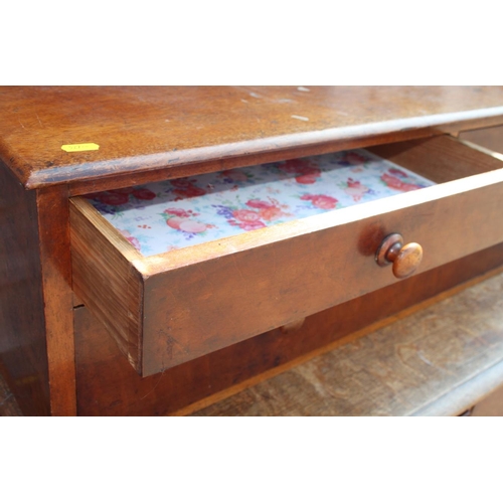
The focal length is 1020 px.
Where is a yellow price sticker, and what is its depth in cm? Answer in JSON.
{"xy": [79, 147], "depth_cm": 95.6}
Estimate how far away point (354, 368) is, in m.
1.271
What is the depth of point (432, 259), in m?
1.077
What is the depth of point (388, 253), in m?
1.010
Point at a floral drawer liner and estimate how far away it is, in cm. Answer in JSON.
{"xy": [247, 197], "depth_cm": 114.1}
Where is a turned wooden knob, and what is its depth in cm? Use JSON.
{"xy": [399, 256], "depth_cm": 100.3}
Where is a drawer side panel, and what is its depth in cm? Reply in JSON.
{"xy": [107, 279], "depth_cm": 89.8}
